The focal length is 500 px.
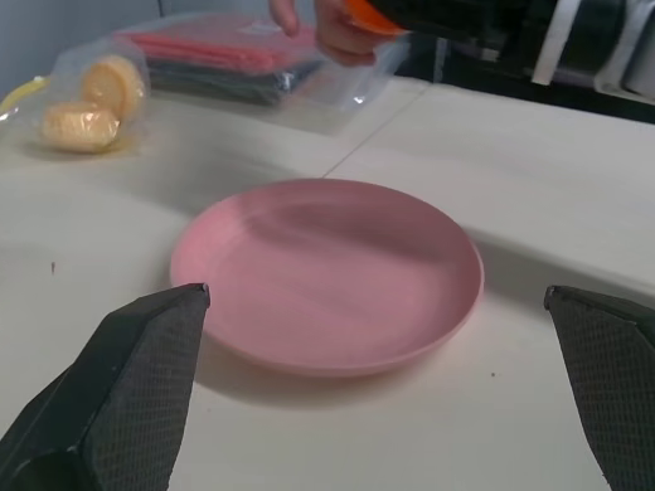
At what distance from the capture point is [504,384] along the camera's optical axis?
0.264m

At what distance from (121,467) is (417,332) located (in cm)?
23.6

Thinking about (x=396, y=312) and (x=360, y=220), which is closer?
(x=396, y=312)

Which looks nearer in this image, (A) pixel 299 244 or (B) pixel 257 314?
(B) pixel 257 314

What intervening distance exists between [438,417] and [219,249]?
181 millimetres

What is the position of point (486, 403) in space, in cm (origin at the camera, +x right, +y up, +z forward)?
(8.3, -8.2, 25.4)

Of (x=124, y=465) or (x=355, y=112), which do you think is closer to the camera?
(x=124, y=465)

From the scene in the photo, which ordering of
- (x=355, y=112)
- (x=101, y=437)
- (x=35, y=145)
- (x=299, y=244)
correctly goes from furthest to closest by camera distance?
(x=355, y=112)
(x=35, y=145)
(x=299, y=244)
(x=101, y=437)

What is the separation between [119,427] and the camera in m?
0.063

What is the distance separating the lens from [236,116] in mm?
563

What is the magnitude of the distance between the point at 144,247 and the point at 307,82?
31.5cm

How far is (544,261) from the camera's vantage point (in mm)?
361

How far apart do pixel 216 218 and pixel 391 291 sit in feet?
0.442

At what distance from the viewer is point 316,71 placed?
596 mm

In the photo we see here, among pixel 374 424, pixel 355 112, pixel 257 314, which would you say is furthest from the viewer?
pixel 355 112

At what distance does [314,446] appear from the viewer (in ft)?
0.759

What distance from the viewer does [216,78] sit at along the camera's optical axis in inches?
22.23

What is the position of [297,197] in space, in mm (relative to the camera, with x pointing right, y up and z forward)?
(-23, 37, 389)

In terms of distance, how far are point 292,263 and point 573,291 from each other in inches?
9.93

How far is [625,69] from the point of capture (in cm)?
26.8

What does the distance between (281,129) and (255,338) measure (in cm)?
31.9

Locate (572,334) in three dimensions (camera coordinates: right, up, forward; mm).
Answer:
(46, -17, 92)

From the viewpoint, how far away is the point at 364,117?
584 mm
